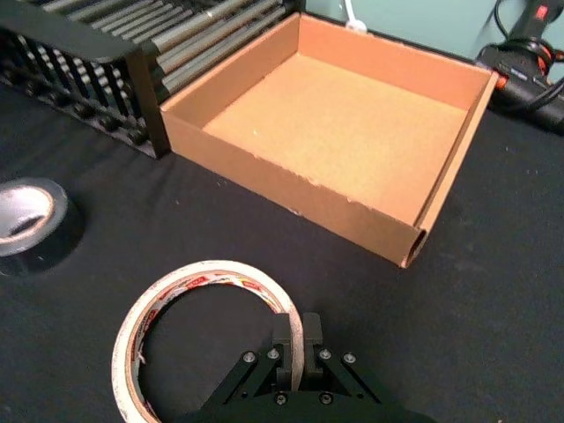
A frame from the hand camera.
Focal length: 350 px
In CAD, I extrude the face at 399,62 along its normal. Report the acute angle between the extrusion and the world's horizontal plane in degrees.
3 deg.
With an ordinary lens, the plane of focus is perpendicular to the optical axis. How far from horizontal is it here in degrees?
39 deg.
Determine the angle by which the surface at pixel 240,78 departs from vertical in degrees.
1 deg.
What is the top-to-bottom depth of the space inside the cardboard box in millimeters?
38 millimetres.
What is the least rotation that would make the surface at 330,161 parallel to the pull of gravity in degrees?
90 deg.
